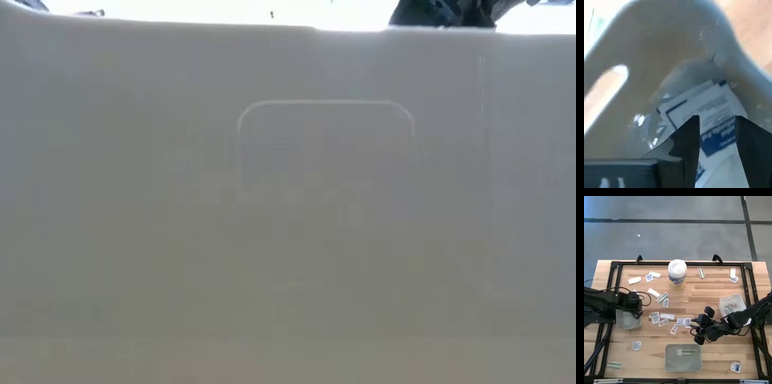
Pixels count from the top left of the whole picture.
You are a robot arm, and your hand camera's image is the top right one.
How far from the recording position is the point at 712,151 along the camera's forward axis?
13.4cm

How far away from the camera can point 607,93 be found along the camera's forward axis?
15.3 centimetres

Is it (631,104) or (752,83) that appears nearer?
(752,83)

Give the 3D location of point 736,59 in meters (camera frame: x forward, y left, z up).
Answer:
(0.130, -0.046, 0.027)

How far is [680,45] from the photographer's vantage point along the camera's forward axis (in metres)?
0.140

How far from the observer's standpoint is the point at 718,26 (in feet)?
0.431

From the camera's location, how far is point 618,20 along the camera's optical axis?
0.479 ft

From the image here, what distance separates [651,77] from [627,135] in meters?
0.055

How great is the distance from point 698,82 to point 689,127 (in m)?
0.061

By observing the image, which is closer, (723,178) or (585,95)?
(723,178)

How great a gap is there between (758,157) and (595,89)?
0.139 m

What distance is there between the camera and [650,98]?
0.151m

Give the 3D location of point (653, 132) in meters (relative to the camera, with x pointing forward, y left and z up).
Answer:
(0.150, 0.020, -0.033)

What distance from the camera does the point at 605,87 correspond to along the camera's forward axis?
0.153m

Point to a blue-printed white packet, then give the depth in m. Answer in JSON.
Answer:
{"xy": [702, 106], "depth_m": 0.133}

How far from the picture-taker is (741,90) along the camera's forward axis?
0.130 m

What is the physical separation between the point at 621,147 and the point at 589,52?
3.37 inches

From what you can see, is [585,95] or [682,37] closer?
[682,37]
